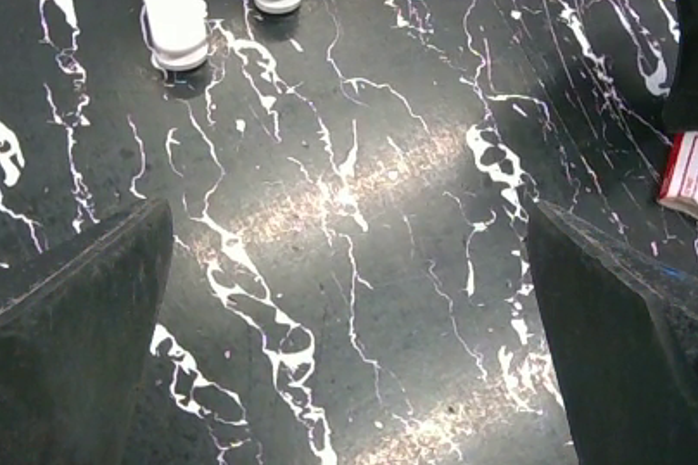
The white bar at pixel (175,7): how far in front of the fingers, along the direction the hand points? Estimated 196 mm.
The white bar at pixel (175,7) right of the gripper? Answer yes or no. no
